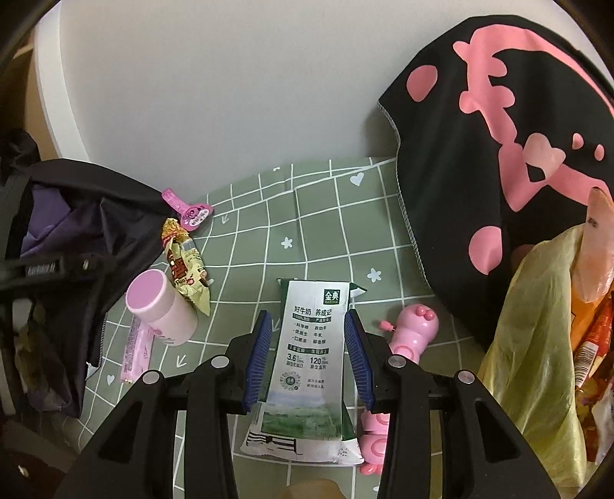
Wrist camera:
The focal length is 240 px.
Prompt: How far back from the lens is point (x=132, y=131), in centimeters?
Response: approximately 25.2 cm

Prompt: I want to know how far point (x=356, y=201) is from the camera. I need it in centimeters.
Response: approximately 22.9 cm

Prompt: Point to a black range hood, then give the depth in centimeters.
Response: no black range hood in view

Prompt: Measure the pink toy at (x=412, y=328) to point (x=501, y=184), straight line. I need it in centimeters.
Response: approximately 15.9 cm

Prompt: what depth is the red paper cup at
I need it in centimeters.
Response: not in frame

